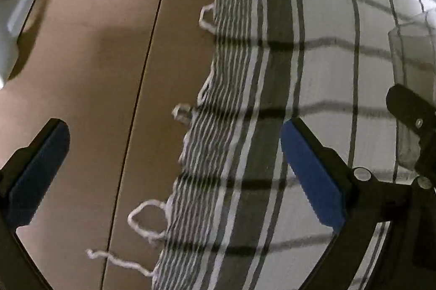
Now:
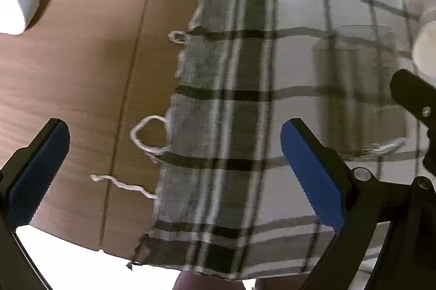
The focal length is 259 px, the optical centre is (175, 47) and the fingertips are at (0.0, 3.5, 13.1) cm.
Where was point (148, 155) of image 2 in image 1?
[145, 239]
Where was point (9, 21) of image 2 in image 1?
out of view
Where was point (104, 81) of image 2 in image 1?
[101, 139]
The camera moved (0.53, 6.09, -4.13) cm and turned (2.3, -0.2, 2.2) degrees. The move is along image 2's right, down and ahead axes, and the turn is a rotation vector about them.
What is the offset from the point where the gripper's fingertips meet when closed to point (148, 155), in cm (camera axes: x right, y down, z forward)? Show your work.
Match in image 1: (145, 239)
Lens distortion: too large to triangulate
Depth by eye ≈ 18.5 cm
Right of the camera ≈ -2.0 cm
Down from the camera ≈ 8.3 cm
Offset = (right, down, depth) - fingertips = (-2.0, 8.3, 18.5) - (0.0, 3.5, 13.1) = (-2.0, 4.8, 5.4) cm
Between the fingers? no
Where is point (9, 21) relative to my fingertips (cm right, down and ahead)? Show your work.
Match in image 1: out of view, so can't triangulate
Depth by eye ≈ 21.7 cm
Right of the camera ≈ -16.3 cm
Down from the camera ≈ -2.6 cm
Offset = (right, down, depth) - fingertips = (-16.3, -2.6, 21.7) - (0.0, 3.5, 13.1) = (-16.3, -6.1, 8.6) cm
Between the fingers? no
